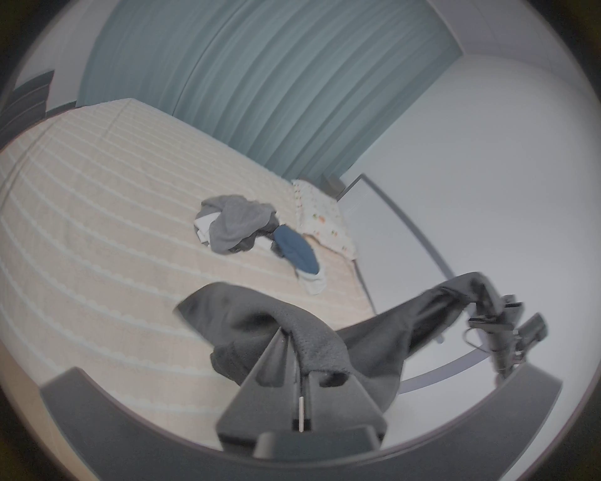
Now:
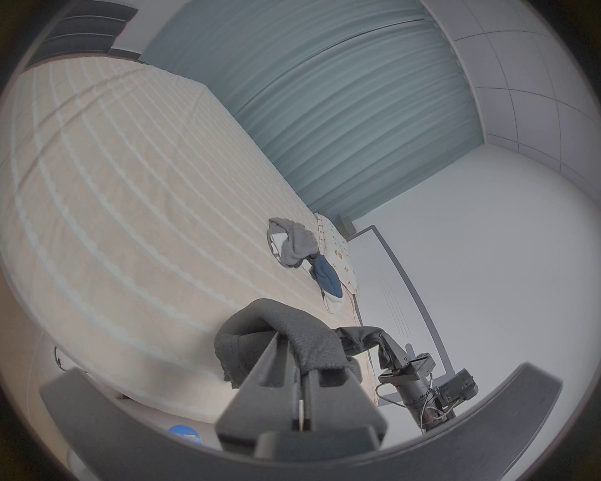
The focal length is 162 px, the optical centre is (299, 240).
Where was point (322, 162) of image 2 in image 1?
[282, 121]
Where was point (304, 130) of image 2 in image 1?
[249, 95]
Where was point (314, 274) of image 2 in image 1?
[279, 252]
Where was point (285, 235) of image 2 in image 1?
[215, 215]
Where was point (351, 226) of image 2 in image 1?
[339, 183]
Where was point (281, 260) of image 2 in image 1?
[213, 247]
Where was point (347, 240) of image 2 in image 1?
[338, 199]
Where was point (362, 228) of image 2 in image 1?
[351, 181]
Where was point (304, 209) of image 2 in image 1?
[272, 179]
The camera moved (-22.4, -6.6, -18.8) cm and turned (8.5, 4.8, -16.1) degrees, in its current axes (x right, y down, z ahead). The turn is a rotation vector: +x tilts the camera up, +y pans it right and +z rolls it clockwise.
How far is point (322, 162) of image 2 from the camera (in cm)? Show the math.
Match in image 1: (282, 121)
Lens distortion: too large to triangulate
Depth by eye: about 152.4 cm
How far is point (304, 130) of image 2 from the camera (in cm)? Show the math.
Match in image 1: (249, 95)
Lens distortion: too large to triangulate
Depth by eye: about 134.5 cm
